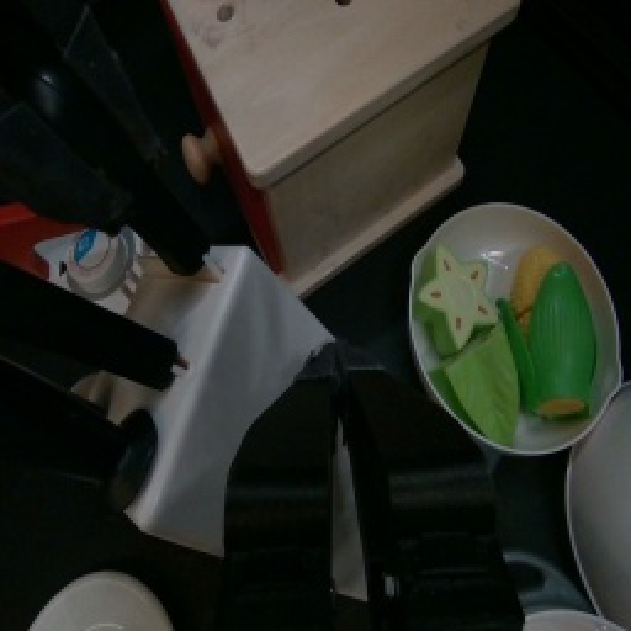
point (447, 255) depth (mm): 235
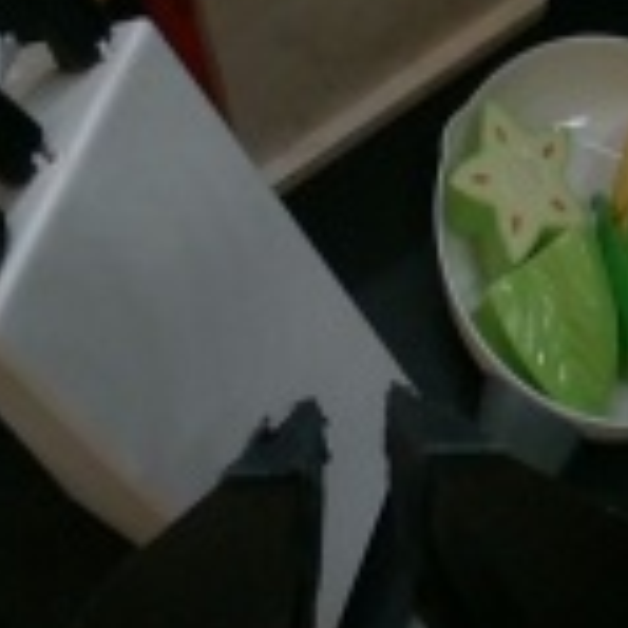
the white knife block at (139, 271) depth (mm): 201
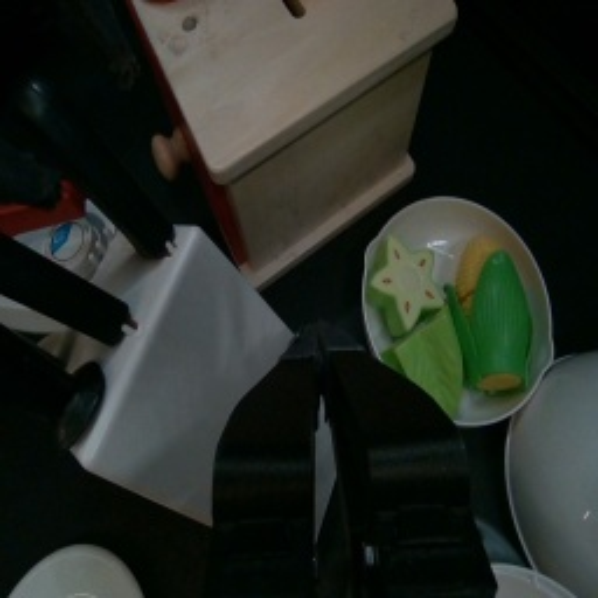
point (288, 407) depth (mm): 87
